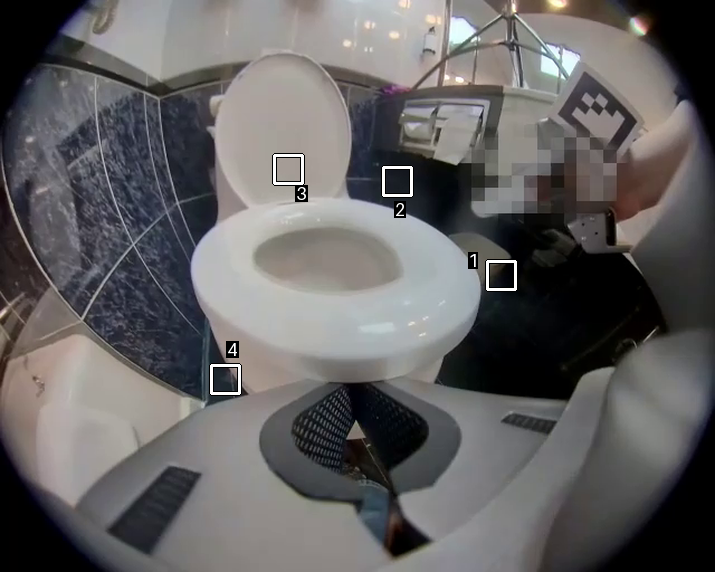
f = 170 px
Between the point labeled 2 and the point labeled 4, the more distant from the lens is the point labeled 2.
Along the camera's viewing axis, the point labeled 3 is 37.4 cm out.
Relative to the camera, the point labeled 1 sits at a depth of 58.9 cm.
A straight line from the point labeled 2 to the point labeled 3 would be 63.0 cm long.
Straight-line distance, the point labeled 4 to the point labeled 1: 114.3 cm.
